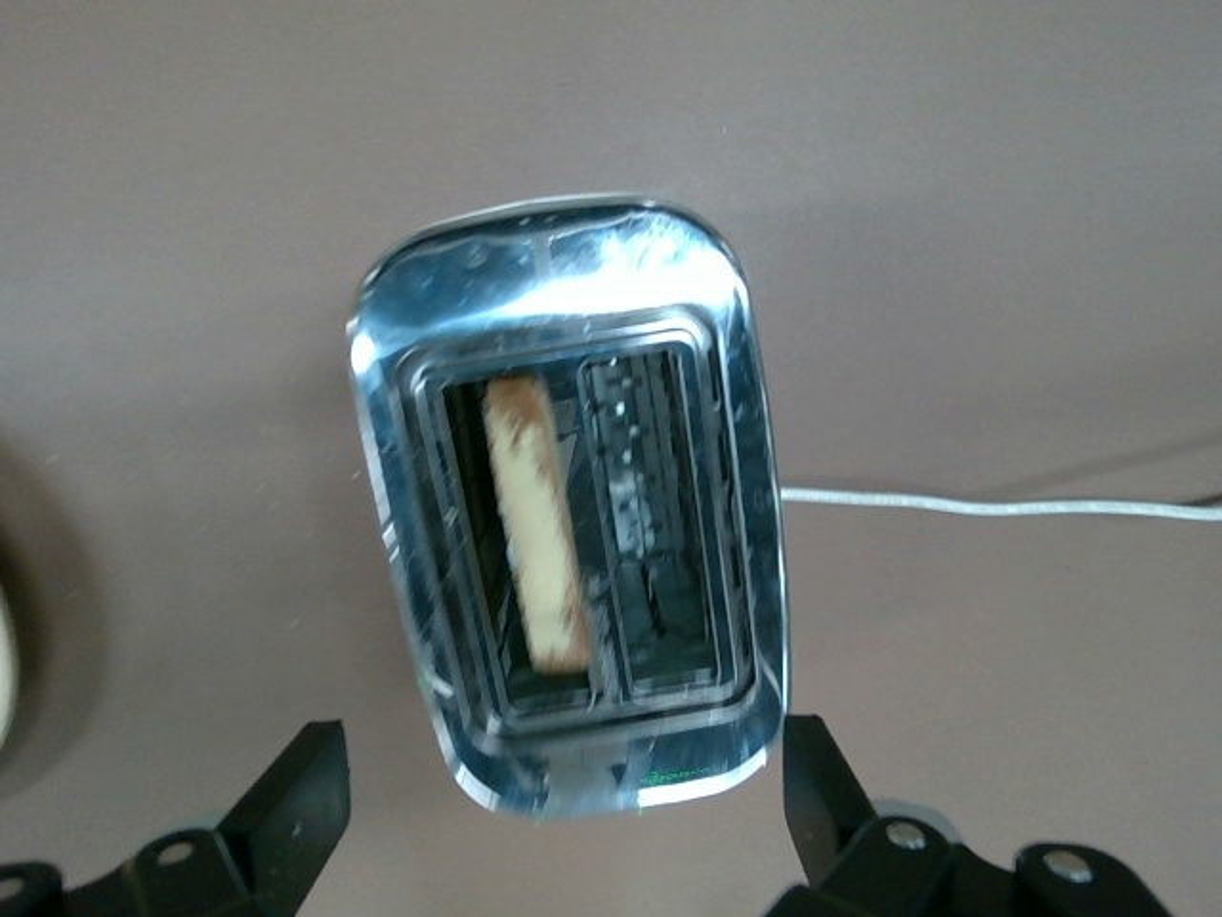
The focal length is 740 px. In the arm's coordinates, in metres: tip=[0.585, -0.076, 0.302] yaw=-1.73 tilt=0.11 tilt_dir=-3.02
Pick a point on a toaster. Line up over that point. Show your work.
Toaster: pixel (571, 505)
Spot straight below the gripper: (574, 547)
Error right in the image ≈ -0.001 m
Error up in the image ≈ 0.015 m
Image right, in the arm's axes = (cos(yaw), sin(yaw)) = (cos(-1.73), sin(-1.73)) = (-0.159, -0.987)
Image up, in the arm's axes = (-sin(yaw), cos(yaw)) = (0.987, -0.159)
Move = error right × image right + error up × image up = -0.001 × (-0.159, -0.987) + 0.015 × (0.987, -0.159) = (0.015, -0.001) m
Target = tip + move = (0.585, -0.076) + (0.015, -0.001) = (0.600, -0.077) m
Length of the move = √(0.015² + (-0.001)²) = 0.015 m
Lined up before moving (within 0.02 m)? 0.015 < 0.02, so yes
